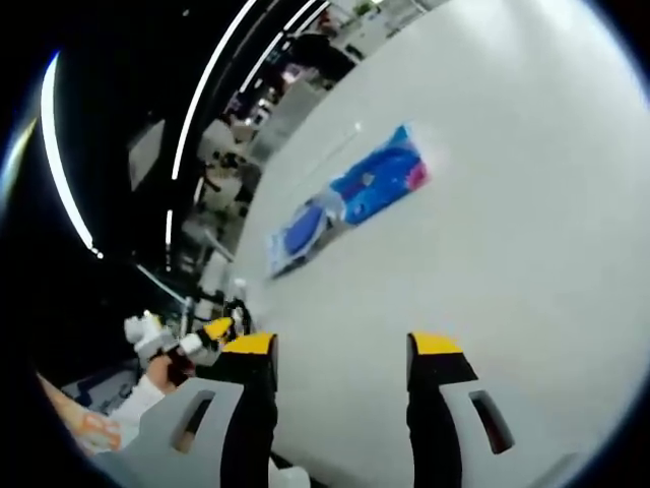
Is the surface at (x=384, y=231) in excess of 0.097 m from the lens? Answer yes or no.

yes

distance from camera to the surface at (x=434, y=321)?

The camera is separated from the surface at (x=434, y=321) by 0.146 m.

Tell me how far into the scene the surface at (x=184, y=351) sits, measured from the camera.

The image puts the surface at (x=184, y=351) at a depth of 0.224 m.

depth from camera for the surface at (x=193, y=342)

The surface at (x=193, y=342) has a depth from the camera of 0.233 m.

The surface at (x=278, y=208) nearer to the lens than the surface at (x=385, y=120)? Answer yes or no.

no

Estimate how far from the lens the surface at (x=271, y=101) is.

The surface at (x=271, y=101) appears at a camera distance of 2.854 m.

